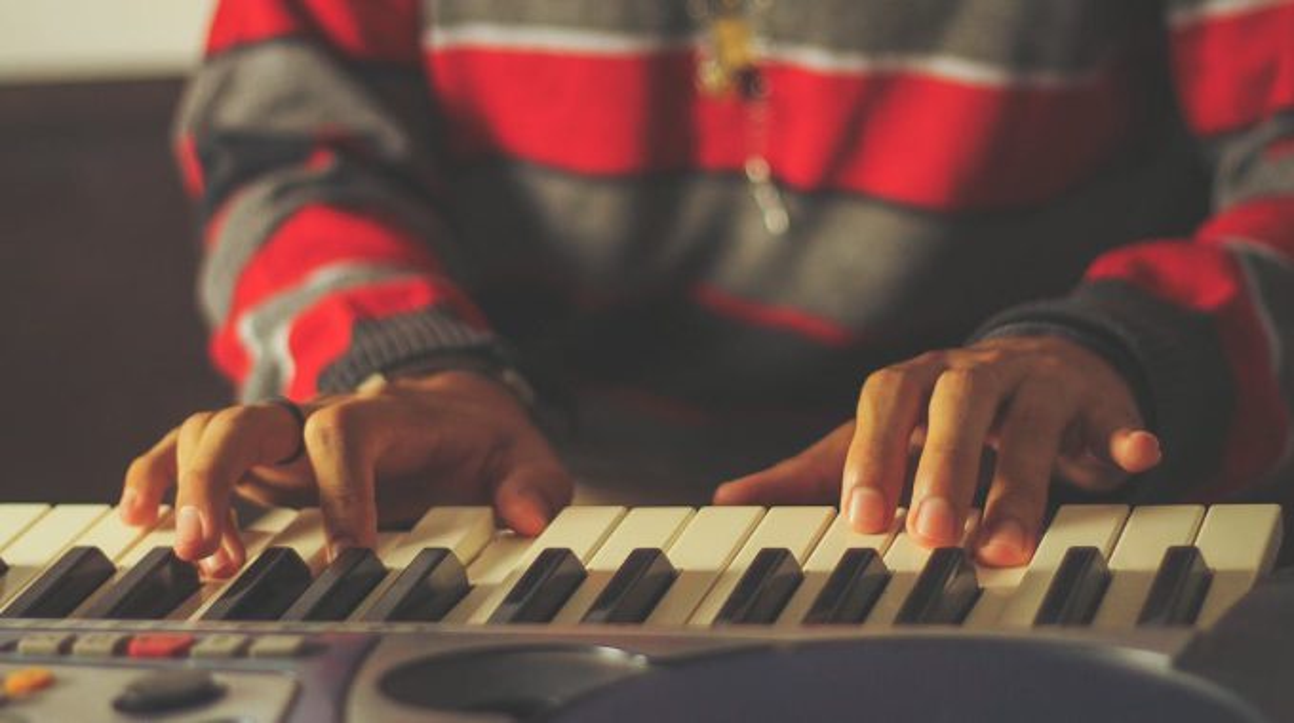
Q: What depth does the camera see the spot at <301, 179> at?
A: 138.4 cm
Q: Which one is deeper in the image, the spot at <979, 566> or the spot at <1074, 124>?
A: the spot at <1074, 124>
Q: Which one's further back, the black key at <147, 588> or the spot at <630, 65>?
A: the spot at <630, 65>
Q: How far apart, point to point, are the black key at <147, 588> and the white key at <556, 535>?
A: 12.7 cm
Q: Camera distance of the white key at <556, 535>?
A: 98.0 cm
